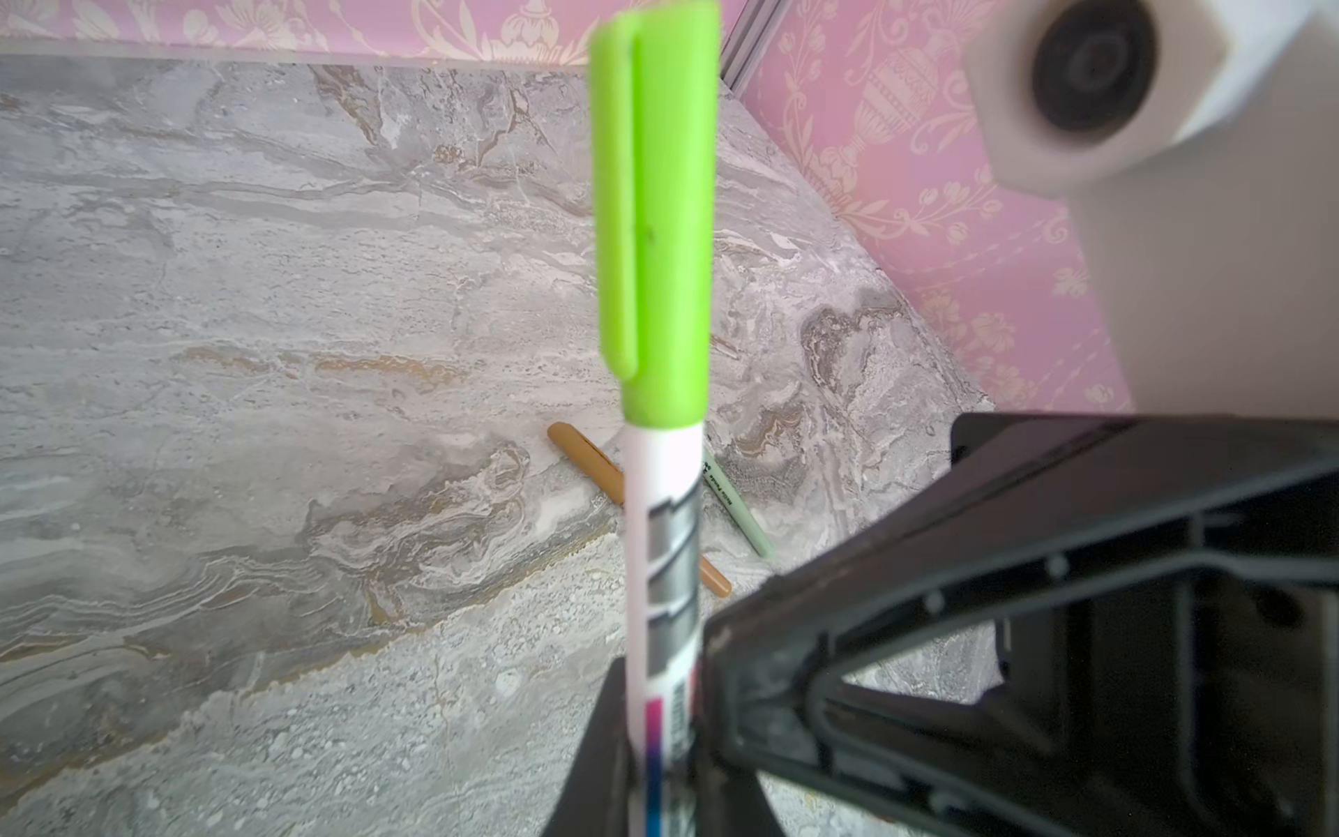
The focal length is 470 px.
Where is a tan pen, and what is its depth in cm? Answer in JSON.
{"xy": [579, 448], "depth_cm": 27.1}
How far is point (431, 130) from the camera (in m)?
0.35
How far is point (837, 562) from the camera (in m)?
0.07
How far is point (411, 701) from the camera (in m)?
0.20
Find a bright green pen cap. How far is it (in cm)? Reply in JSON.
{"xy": [657, 47], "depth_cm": 4.3}
